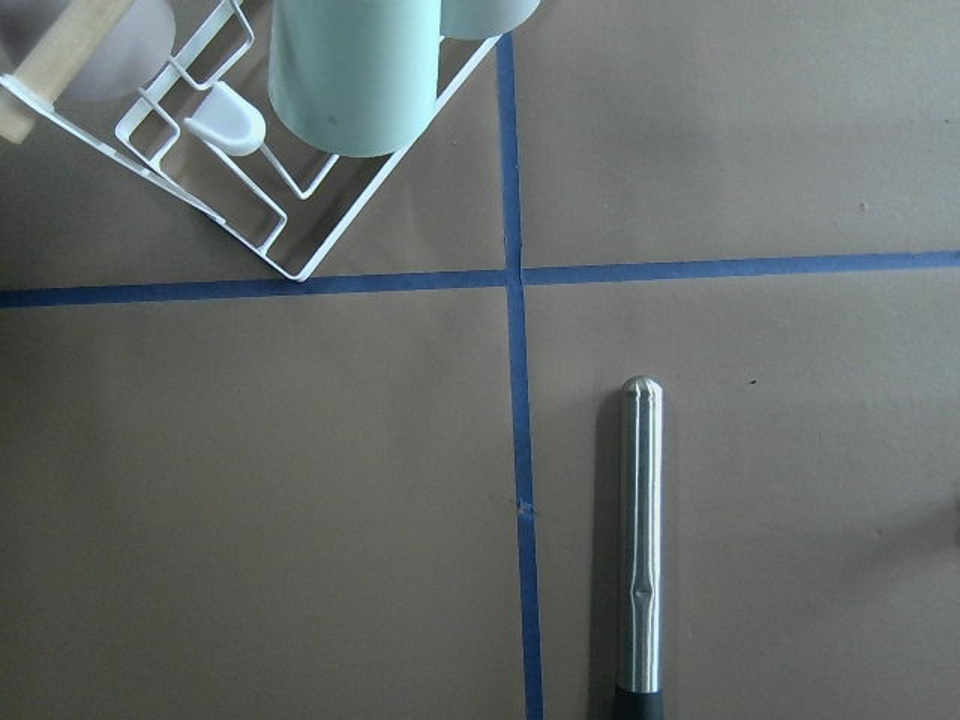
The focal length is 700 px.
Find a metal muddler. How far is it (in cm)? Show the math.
Position in the image: (645, 585)
Opposite edges: (620, 548), (660, 548)
Apparent span = 660 - 620 = 40 px
Actual span ≈ 2.2 cm
Distance = focal length · actual span / apparent span = 700 · 2.2 / 40 = 38.5 cm
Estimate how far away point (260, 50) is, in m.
0.39
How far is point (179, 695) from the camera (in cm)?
39.6
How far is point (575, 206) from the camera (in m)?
0.40
